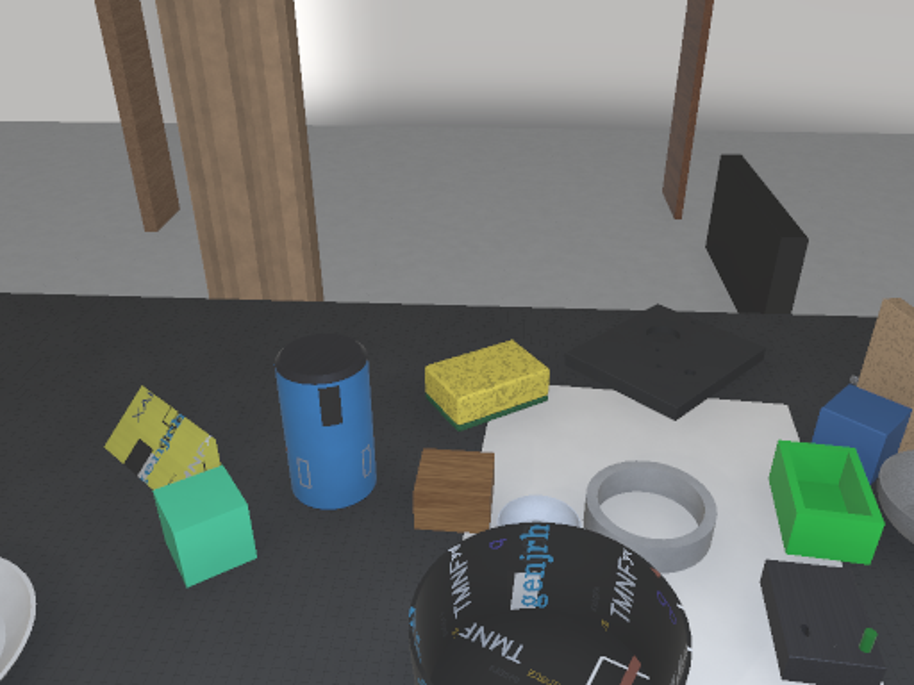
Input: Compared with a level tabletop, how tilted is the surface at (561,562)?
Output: 85 deg
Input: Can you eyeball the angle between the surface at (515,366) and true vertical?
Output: 90 deg
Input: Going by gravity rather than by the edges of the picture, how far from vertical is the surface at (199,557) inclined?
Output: 0 deg
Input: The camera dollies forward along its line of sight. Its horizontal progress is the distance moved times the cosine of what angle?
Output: 30 deg
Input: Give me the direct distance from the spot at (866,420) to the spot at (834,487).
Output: 6cm
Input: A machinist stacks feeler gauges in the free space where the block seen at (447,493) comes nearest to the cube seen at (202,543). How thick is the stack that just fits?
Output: 11cm
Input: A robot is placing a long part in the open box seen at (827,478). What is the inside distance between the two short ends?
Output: 7cm
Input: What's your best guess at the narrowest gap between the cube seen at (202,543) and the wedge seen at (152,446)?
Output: 3cm
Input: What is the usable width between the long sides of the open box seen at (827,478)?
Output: 4cm
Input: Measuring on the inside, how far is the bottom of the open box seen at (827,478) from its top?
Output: 3cm
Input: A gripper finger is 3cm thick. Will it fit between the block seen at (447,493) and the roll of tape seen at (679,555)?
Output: Yes
